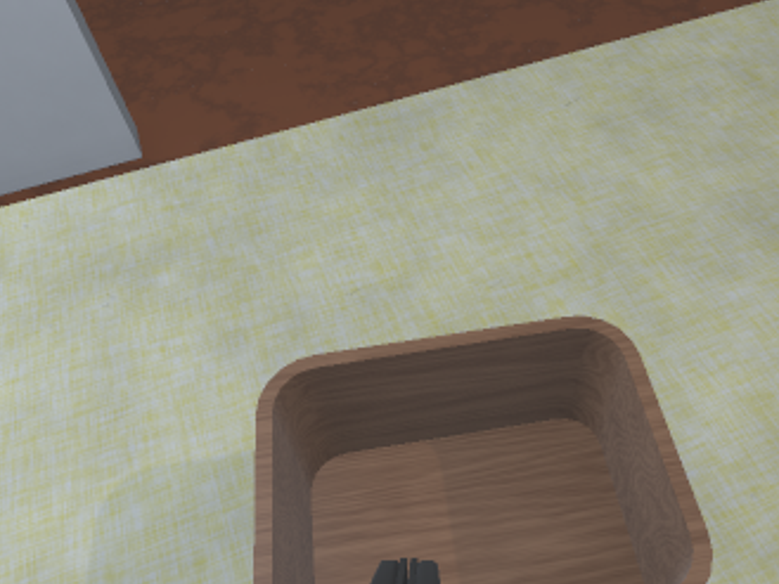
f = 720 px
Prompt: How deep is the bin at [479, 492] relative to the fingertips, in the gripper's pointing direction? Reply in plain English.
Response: Around 96 mm to go.

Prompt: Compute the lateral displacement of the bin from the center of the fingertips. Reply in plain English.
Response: Best guess: 16 mm right.

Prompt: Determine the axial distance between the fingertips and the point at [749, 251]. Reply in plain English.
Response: Still 178 mm.

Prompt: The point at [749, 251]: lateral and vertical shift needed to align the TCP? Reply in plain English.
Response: Correction is 135 mm right and 48 mm up.

